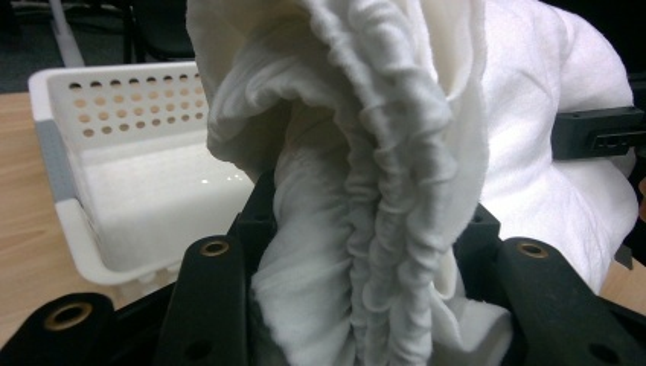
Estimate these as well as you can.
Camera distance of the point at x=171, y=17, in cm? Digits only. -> 87.3
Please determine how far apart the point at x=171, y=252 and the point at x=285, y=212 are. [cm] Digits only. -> 22.7
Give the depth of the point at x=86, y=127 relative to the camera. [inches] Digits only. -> 11.9
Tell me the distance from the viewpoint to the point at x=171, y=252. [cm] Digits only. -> 26.8
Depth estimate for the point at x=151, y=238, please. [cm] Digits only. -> 27.3
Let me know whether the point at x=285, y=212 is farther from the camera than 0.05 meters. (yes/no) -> yes
